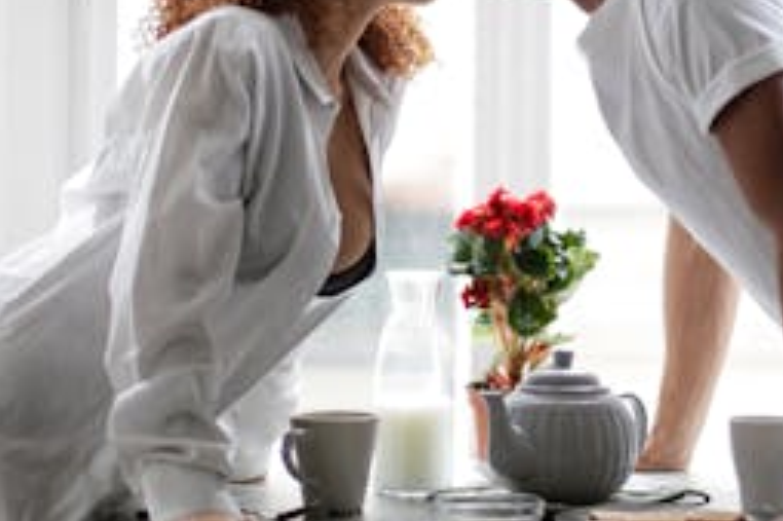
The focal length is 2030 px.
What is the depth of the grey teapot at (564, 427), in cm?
208.0
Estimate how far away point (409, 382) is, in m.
2.316
